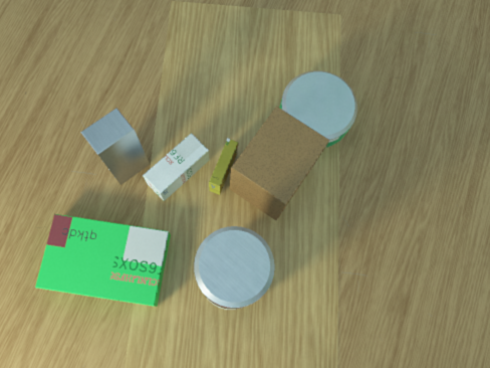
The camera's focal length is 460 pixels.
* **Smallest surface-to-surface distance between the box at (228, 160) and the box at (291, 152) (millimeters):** 7
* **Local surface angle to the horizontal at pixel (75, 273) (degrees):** 0
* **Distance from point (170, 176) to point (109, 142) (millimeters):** 83
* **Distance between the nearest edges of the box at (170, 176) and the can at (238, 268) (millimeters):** 78
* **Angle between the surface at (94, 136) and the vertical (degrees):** 90
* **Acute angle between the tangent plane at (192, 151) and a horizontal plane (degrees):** 0
